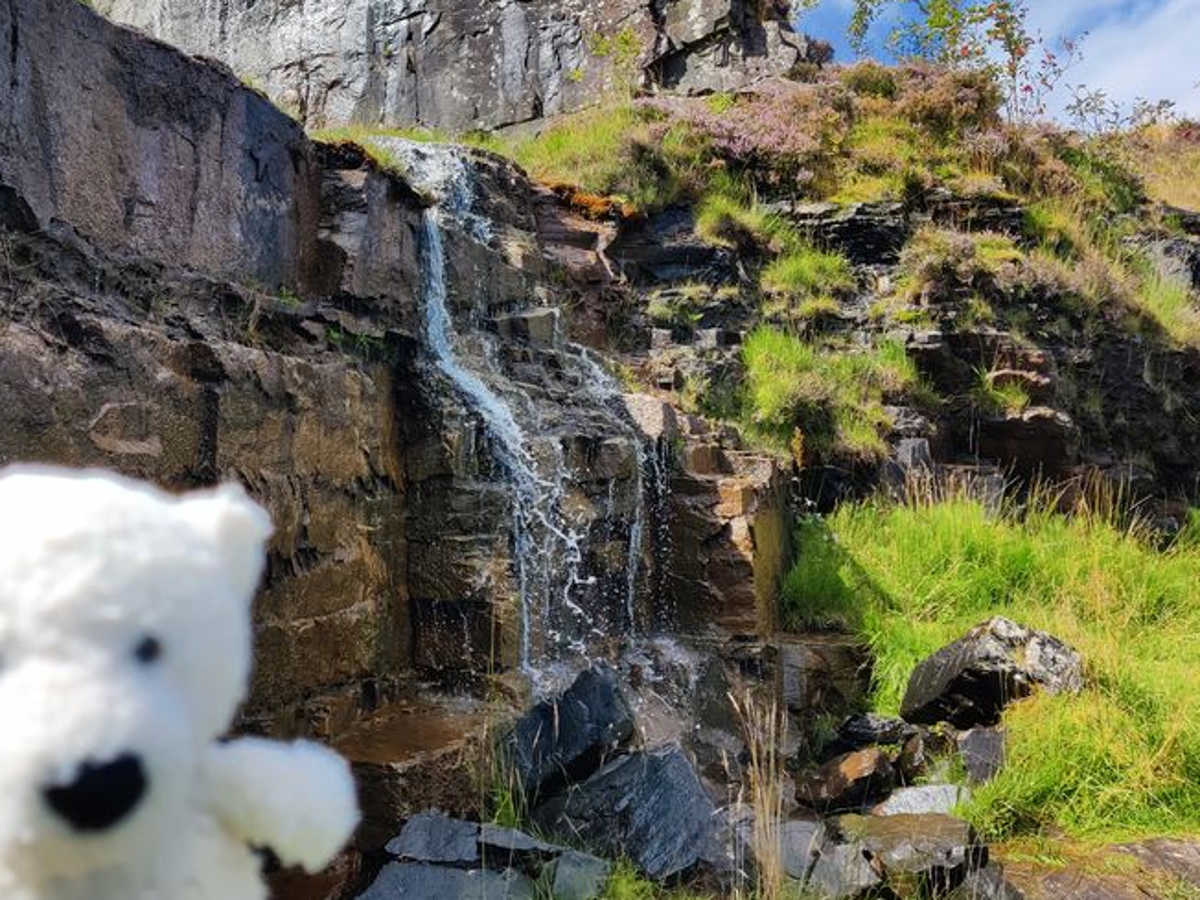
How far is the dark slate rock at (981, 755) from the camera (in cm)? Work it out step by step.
Endpoints: (980, 726), (980, 785)
Actual span ≈ 28.0 cm
Span in the image = 785 - 726 = 59 px
Focal length ≈ 1030 px
Distance from the camera = focal length × actual span / span in the image = 1030 × 28.0 / 59 = 488.8 cm
